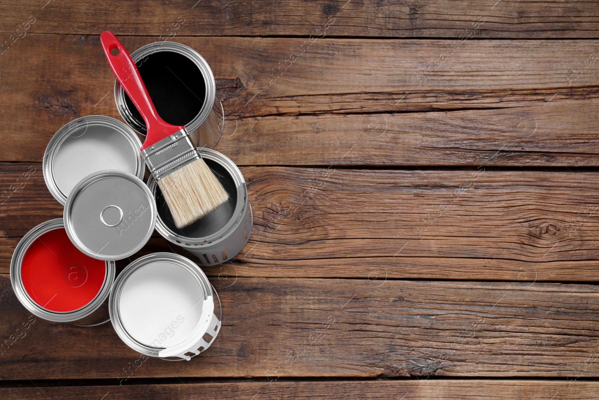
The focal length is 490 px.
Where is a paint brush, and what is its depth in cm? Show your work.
Pixel: (166, 147)
Edges: (103, 32), (204, 214)
Size in pixels = sqrt((204 - 103)^2 + (214 - 32)^2) = 208 px
Physical size ≈ 21.5 cm
Distance from the camera = focal length * physical size / size in pixels = 490 * 21.5 / 208 = 50.6 cm
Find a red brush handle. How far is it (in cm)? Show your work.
Pixel: (136, 89)
Edges: (103, 32), (162, 138)
Size in pixels = sqrt((162 - 103)^2 + (138 - 32)^2) = 121 px
Physical size ≈ 12.6 cm
Distance from the camera = focal length * physical size / size in pixels = 490 * 12.6 / 121 = 51.0 cm
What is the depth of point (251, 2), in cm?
65.7
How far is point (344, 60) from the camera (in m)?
0.653
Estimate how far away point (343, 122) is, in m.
0.643
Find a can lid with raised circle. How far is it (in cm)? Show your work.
Pixel: (109, 215)
Edges: (69, 235), (151, 195)
Size in pixels = sqrt((151 - 69)^2 + (235 - 195)^2) = 91 px
Physical size ≈ 9.4 cm
Distance from the camera = focal length * physical size / size in pixels = 490 * 9.4 / 91 = 50.6 cm
